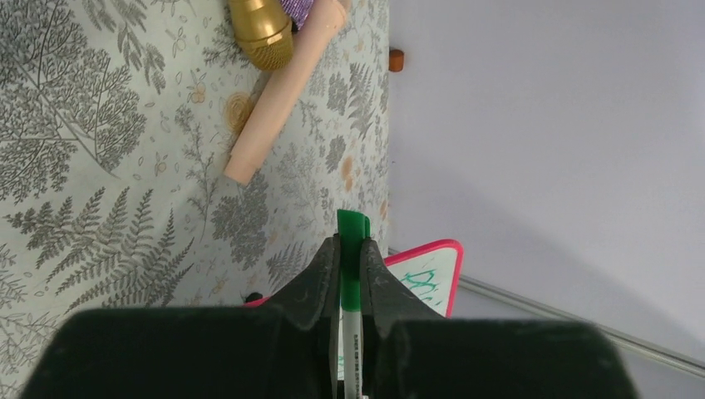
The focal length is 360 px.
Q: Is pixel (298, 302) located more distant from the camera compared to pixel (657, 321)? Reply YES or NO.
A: NO.
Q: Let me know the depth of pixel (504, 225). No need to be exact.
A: I'd say 0.81 m.
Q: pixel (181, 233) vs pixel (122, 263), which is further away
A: It's pixel (181, 233).
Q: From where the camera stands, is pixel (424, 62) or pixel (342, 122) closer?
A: Pixel (342, 122) sits closer.
